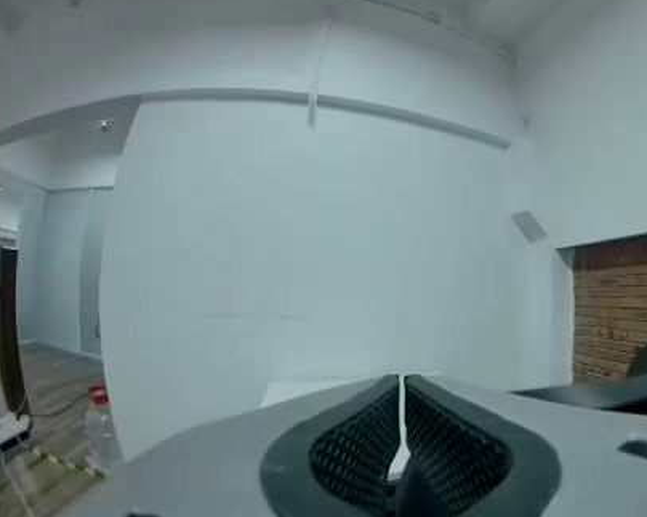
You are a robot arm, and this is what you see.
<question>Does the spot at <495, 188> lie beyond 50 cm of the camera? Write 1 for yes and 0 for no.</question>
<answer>1</answer>
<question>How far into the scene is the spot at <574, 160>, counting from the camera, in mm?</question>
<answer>It's roughly 828 mm from the lens.</answer>
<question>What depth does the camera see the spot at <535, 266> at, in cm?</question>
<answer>It's roughly 109.7 cm from the lens.</answer>
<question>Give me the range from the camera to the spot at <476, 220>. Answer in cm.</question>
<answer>115.7 cm, roughly.</answer>
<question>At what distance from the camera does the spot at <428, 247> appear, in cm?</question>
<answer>I'd estimate 114.2 cm.</answer>
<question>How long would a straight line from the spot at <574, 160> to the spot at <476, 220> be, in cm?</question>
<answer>~70.9 cm</answer>
